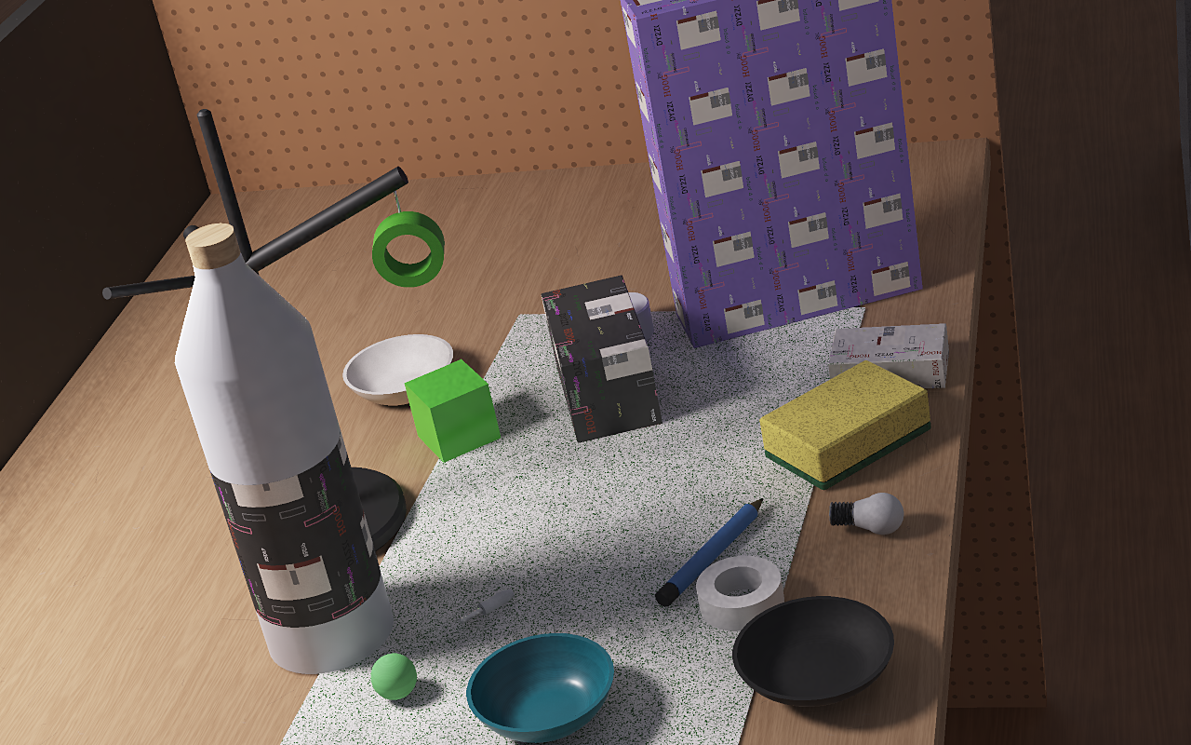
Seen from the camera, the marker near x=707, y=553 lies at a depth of 4.6 ft.
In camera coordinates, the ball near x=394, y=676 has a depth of 4.3 ft.
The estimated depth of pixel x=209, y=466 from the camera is 4.3 ft.
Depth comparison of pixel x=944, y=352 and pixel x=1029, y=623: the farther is pixel x=1029, y=623.
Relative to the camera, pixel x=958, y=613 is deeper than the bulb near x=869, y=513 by 2.6 ft.
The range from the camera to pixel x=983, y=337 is 6.6 ft.
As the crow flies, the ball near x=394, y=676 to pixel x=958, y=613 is 3.3 ft.
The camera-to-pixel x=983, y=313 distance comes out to 6.5 ft.
